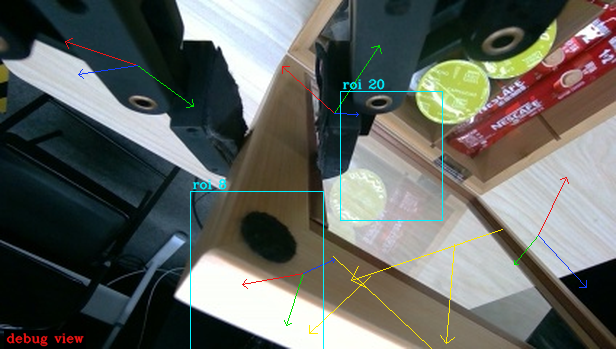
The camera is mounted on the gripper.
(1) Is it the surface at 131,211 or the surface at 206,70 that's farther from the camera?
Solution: The surface at 131,211 is further away.
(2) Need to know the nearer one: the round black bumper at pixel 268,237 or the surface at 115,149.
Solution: The closer one is the round black bumper at pixel 268,237.
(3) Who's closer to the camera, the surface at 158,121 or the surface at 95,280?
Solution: Should be the surface at 158,121.
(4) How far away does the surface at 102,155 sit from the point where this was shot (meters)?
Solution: Looks like 1.365 m.
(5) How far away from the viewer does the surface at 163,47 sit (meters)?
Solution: It's 0.069 m away.
